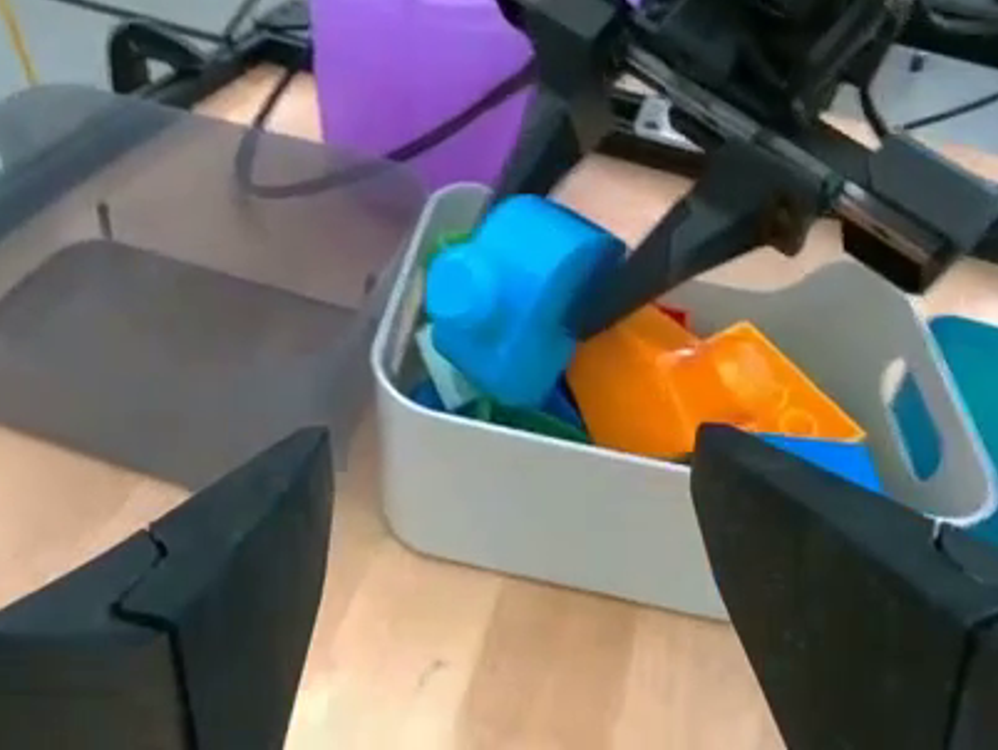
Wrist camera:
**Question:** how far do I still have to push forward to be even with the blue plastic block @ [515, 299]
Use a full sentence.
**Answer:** Measured along the approach axis, the fingertips are short of the blue plastic block @ [515, 299] by 14.7 cm.

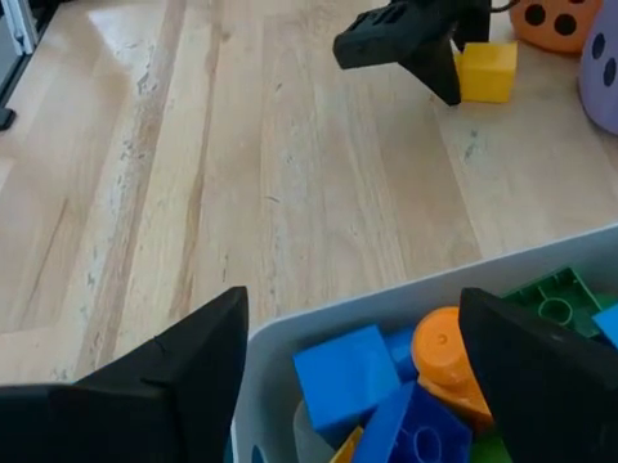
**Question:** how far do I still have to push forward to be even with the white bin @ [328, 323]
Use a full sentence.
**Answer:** Measured along the approach axis, the fingertips are short of the white bin @ [328, 323] by 5.4 cm.

